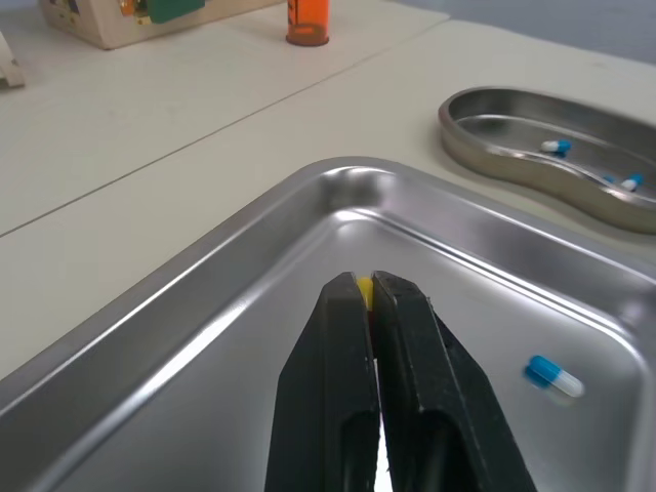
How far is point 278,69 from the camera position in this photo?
39.7cm

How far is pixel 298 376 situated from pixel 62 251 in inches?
7.58

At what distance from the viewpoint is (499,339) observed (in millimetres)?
174

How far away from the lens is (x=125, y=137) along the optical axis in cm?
29.2

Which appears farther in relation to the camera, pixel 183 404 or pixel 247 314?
pixel 247 314

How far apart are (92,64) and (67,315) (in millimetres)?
326

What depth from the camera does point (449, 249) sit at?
0.700 feet

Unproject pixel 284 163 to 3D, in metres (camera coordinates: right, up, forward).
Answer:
(-0.031, 0.056, 0.270)

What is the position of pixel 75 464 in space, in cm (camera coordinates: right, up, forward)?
(-8.4, -7.1, 13.1)

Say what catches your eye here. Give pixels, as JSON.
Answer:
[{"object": "yellow-ended capsule", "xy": [364, 291]}]

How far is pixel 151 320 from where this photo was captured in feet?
0.494

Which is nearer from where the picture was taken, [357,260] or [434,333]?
[434,333]

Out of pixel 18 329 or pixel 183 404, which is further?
pixel 18 329

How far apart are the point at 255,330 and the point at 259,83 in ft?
0.900

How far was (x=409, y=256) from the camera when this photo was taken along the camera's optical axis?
0.209 meters

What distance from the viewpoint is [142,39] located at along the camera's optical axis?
1.459 feet

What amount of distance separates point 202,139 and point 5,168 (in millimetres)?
127

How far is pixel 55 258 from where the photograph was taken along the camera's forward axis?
0.202 meters
